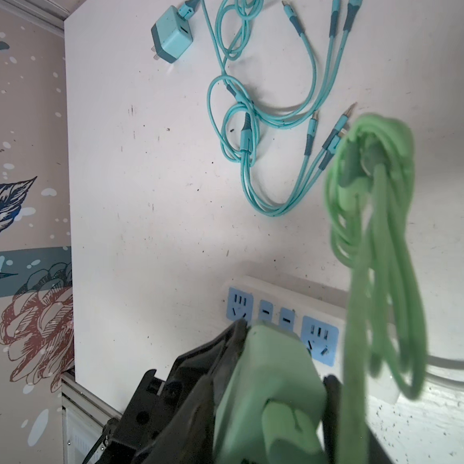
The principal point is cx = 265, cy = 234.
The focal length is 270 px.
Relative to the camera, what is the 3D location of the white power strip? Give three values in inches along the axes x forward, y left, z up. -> (10.1, -1.3, -2.3)
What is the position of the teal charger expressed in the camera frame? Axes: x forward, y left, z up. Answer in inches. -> (13.2, 4.7, 9.0)
